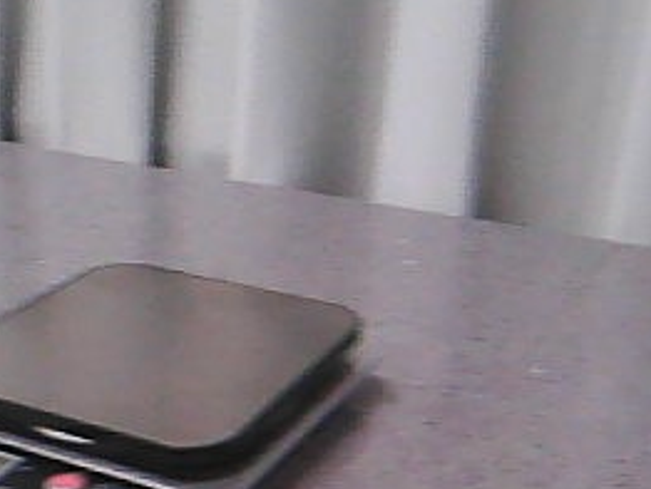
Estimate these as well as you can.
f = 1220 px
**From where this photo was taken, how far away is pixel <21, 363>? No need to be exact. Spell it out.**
forty-six centimetres

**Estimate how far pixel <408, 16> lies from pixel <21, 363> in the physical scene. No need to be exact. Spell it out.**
forty centimetres

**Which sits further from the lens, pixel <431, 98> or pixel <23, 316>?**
pixel <431, 98>

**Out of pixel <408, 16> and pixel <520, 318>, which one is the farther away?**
pixel <408, 16>

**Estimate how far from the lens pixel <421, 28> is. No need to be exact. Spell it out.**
seventy-seven centimetres

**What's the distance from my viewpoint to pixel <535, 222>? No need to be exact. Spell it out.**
seventy-nine centimetres

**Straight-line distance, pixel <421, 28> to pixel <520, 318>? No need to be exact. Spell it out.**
twenty-three centimetres

